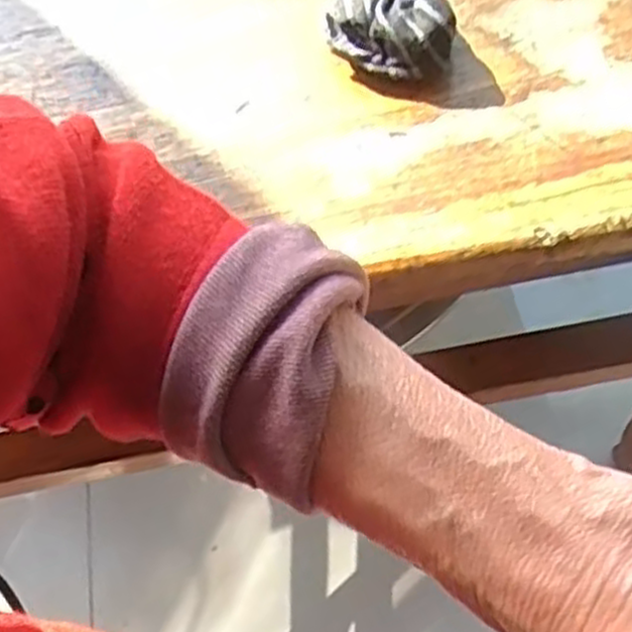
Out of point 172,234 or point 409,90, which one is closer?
point 172,234

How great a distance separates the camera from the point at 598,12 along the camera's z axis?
0.434m

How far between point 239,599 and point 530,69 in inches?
21.91

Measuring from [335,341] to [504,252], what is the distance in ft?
0.541

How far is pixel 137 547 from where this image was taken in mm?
783

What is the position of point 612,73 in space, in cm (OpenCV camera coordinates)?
(15.0, -12.2, 41.1)

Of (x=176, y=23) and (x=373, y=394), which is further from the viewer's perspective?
(x=176, y=23)

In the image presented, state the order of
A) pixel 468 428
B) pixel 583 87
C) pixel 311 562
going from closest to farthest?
pixel 468 428 < pixel 583 87 < pixel 311 562

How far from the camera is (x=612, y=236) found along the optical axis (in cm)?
36.2

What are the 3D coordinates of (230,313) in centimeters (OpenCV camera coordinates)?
(-2.3, 0.0, 21.6)

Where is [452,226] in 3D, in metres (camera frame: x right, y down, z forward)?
(0.062, -0.040, 0.368)

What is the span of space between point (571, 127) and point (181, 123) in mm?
191

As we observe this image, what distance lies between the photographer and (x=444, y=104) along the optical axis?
40.7 cm

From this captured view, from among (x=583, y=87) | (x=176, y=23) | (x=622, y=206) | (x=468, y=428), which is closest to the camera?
(x=468, y=428)

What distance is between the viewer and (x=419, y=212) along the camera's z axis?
0.374 meters

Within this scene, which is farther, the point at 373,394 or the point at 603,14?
the point at 603,14

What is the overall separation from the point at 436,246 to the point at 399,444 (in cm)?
16.7

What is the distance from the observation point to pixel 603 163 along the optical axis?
0.377m

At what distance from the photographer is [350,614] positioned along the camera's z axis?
746mm

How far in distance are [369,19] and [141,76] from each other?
12.1 centimetres

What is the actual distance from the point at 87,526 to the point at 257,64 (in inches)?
20.74

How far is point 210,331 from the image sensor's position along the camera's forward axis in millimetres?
217

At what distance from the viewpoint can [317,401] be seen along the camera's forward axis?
20.9 centimetres
